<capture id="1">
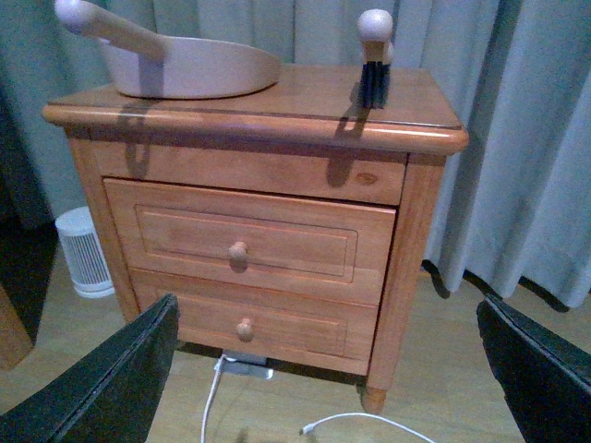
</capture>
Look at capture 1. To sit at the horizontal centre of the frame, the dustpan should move right.
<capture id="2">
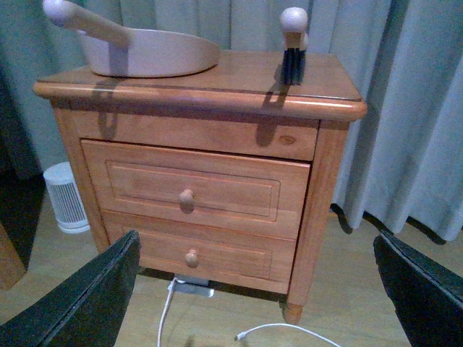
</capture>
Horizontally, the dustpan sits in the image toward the left.
